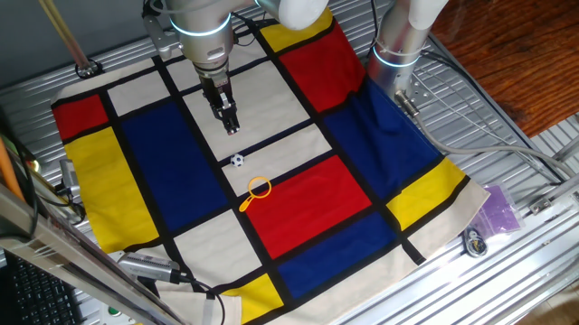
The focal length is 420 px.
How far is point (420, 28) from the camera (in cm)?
96.6
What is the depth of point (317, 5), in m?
0.639
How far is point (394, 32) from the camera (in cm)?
99.4
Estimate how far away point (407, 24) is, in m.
0.958
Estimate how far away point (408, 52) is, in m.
1.037
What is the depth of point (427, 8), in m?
0.901
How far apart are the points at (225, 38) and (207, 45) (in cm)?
3.6
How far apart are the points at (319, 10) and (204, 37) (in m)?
0.194
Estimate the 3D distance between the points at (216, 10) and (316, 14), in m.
0.156
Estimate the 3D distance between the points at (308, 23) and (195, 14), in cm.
17.6
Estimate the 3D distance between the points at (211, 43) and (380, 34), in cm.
51.0
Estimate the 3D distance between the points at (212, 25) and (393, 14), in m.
0.490
